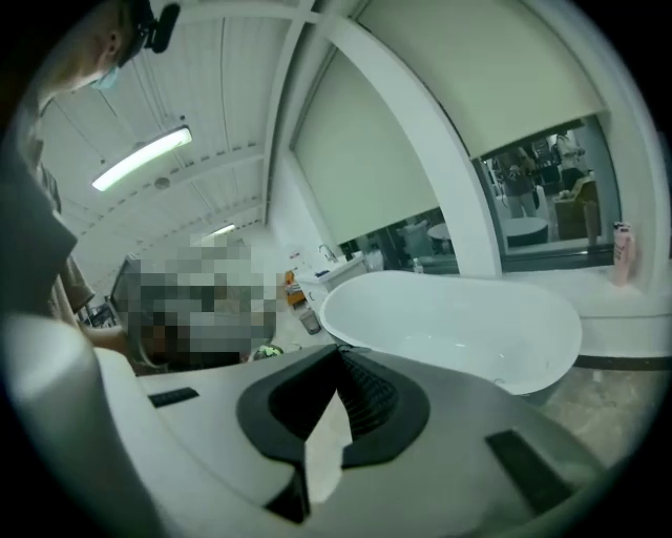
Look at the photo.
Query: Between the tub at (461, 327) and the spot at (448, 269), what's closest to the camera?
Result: the tub at (461, 327)
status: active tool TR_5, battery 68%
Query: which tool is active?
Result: TR_5
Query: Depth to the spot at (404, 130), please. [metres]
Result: around 0.65 meters
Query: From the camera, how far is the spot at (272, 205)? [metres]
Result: around 3.52 meters
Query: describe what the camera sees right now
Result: A fisheye view over a gripper with black jaws in a white room, with a freestanding bathtub by windows with partly lowered blinds, a person at the upper left and a pixelated patch at the left.
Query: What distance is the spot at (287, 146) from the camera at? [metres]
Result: around 1.88 meters
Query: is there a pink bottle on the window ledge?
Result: Yes, a pink bottle is standing on the ledge at the right.
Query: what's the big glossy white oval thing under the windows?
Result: It's a freestanding bathtub.
